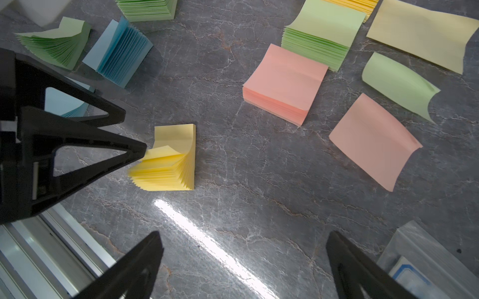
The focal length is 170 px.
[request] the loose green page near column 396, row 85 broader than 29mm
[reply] Yes.
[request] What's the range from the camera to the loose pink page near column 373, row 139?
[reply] It's about 185mm away.
